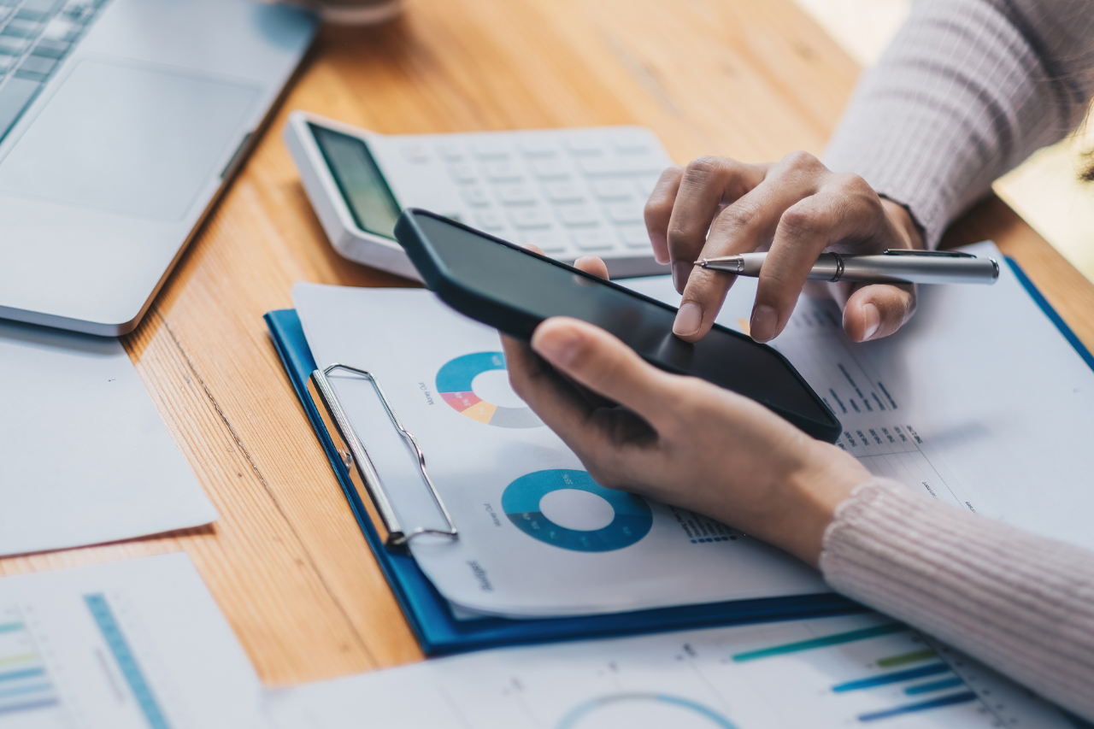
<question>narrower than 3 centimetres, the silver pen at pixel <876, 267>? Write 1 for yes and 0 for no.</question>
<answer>1</answer>
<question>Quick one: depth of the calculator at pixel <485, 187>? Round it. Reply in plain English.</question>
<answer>Maybe 56 centimetres.</answer>
